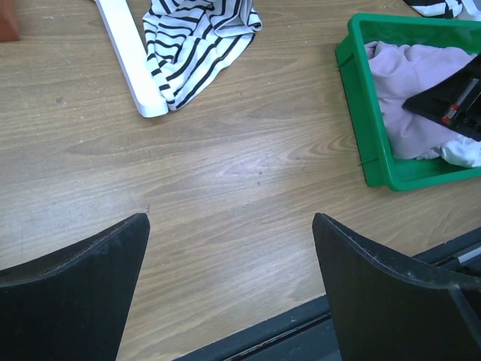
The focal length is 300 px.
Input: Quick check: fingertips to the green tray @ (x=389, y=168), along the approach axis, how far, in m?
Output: 0.170 m
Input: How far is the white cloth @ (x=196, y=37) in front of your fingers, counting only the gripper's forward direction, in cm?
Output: 29.9 cm
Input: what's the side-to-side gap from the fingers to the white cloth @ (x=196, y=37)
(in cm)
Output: Left: 5.2 cm
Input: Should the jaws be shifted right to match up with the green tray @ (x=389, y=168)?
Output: Yes
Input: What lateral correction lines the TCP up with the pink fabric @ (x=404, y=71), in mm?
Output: Right: 225 mm
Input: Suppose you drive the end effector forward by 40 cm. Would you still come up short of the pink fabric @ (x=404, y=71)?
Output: No
